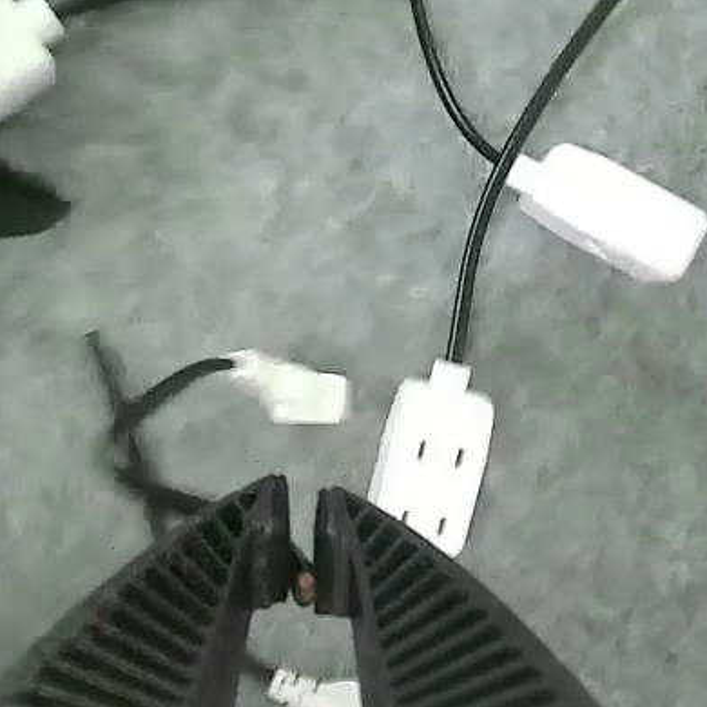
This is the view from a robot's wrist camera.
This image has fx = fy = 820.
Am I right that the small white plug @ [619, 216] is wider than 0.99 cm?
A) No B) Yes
B
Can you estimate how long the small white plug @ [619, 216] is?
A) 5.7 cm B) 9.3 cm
A
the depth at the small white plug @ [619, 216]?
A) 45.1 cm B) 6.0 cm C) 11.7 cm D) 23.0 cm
D
